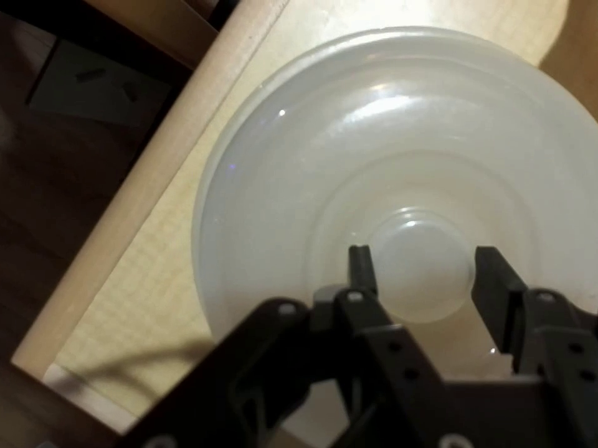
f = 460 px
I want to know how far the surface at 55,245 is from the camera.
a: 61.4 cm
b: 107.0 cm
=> b
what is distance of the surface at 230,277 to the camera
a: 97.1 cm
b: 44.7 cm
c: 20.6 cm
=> c
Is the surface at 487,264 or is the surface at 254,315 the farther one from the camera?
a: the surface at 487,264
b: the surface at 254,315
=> a
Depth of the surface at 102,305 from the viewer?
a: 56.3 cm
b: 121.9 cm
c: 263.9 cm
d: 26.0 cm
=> d
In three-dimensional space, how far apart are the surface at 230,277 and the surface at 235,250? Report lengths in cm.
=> 1.2 cm
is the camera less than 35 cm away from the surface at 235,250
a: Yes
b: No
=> a
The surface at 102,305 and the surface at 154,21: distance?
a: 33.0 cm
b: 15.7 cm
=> b
